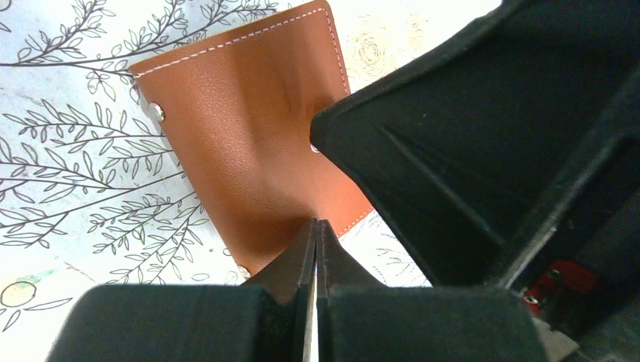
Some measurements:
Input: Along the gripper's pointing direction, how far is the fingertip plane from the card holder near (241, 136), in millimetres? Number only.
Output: 8
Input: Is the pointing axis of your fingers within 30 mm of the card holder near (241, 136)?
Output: nope
